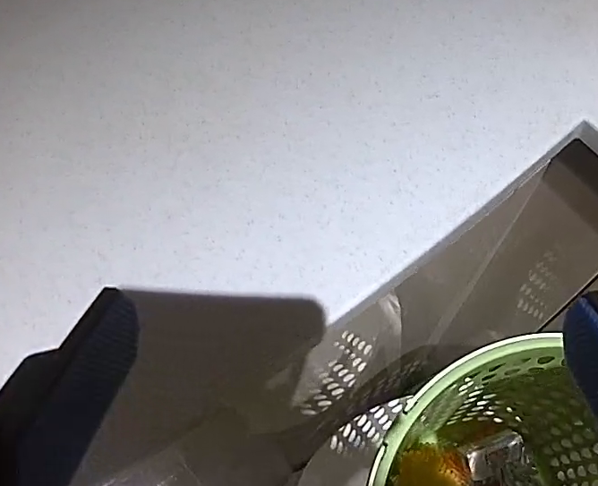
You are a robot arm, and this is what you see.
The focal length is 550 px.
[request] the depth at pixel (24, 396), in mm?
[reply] 80 millimeters from the camera.
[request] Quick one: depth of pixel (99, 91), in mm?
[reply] The camera is 305 millimeters from pixel (99, 91).
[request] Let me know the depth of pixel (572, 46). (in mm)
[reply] It's roughly 307 millimeters from the lens.
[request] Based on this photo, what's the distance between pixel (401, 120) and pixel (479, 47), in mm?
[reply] They're about 80 millimeters apart.
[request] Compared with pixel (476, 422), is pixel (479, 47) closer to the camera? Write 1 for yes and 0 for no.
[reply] 1
